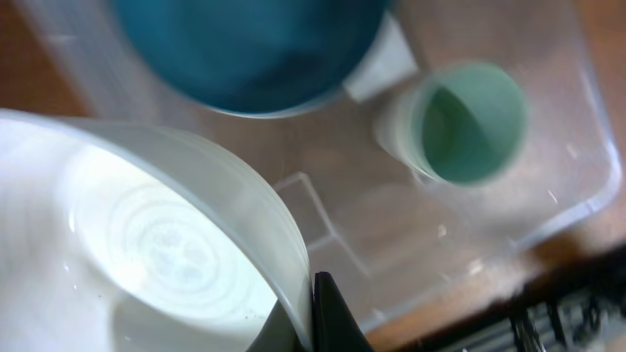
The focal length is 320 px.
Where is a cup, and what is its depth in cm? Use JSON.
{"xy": [451, 128], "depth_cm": 28.0}
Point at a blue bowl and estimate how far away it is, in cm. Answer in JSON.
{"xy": [257, 55], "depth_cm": 28.1}
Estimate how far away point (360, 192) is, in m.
0.335
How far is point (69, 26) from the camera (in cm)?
28.4
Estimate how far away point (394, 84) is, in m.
0.319
